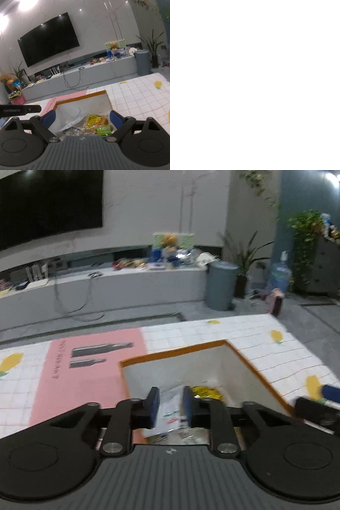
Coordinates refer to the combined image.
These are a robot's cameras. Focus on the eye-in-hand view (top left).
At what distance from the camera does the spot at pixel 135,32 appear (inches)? approx. 58.0 in
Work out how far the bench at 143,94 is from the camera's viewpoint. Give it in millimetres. approx. 420 mm
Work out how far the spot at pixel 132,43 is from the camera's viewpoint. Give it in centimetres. approx. 157.9 cm
